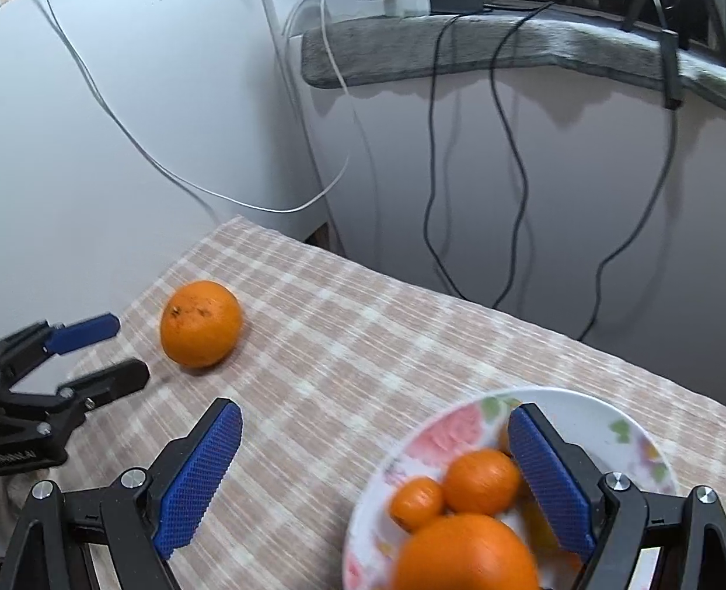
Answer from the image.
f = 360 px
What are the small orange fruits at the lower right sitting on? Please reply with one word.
Plate
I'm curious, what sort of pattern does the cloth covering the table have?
A beige and white check
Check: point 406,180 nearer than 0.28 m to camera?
No.
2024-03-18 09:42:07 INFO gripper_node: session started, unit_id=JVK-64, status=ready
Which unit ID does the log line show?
The log line shows the unit ID JVK-64.
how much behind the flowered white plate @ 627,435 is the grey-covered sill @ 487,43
Around 0.114 m.
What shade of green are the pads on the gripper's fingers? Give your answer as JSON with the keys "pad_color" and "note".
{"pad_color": "blue", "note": "The pads on the gripper's fingers are blue, not green."}
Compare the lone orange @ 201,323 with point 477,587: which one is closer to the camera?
Point 477,587.
